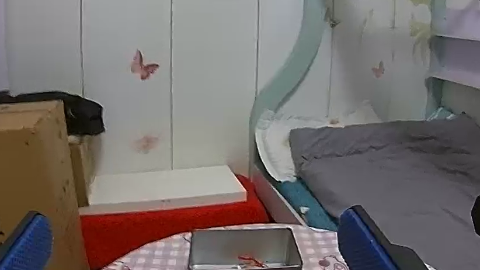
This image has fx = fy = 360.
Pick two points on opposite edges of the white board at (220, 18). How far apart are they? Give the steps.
True span ≈ 37.8 cm
Endpoints: (172, 18), (257, 18)
Span in the image = 257 - 172 = 85 px
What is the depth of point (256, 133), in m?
1.62
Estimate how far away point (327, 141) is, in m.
1.42
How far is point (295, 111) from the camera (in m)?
1.69
